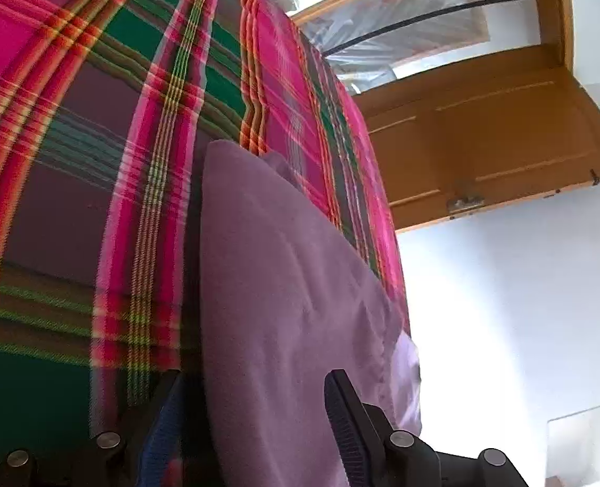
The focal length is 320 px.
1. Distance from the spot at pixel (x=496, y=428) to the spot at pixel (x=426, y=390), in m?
0.44
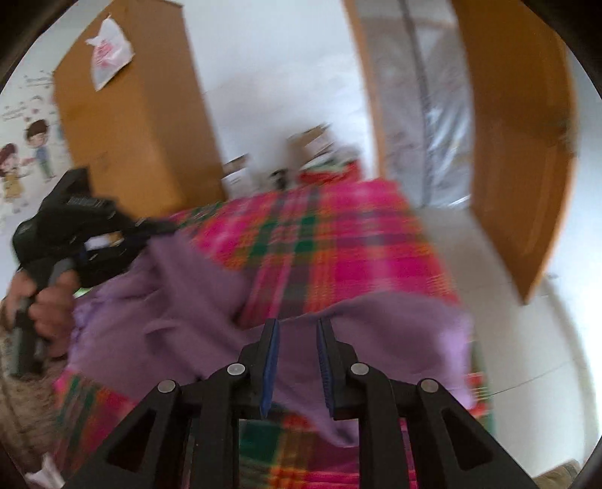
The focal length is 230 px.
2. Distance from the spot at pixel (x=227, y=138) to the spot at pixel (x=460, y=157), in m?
1.72
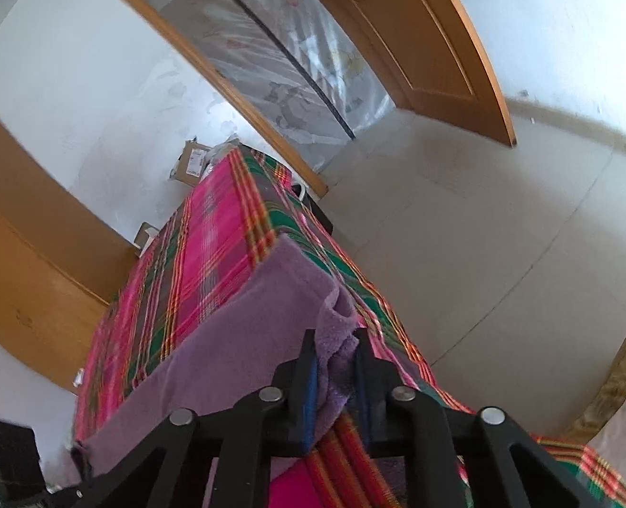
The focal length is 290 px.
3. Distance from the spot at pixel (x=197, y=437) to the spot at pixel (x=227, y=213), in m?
0.31
